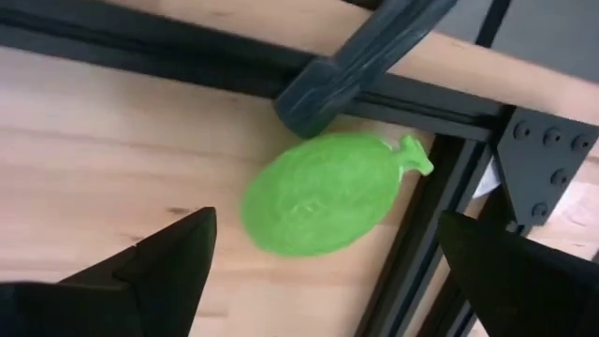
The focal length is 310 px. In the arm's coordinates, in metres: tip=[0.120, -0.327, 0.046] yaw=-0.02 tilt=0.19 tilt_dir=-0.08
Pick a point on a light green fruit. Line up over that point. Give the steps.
Light green fruit: at (318, 192)
Spot straight below the gripper: (319, 208)
Gap right in the image ≈ -0.001 m
Gap up in the image ≈ 0.006 m
Image right, in the arm's axes = (cos(yaw), sin(yaw)) = (cos(-0.02), sin(-0.02)) = (1.000, -0.020)
Image up, in the arm's axes = (-sin(yaw), cos(yaw)) = (0.020, 1.000)
Move = gap right × image right + gap up × image up = -0.001 × (1.000, -0.020) + 0.006 × (0.020, 1.000) = (-0.001, 0.006) m
Goal = tip + move = (0.120, -0.327) + (-0.001, 0.006) = (0.119, -0.321) m
Length of the move = √((-0.001)² + 0.006²) = 0.006 m
Already lined up (within 0.02 m)? 0.006 < 0.02, so yes
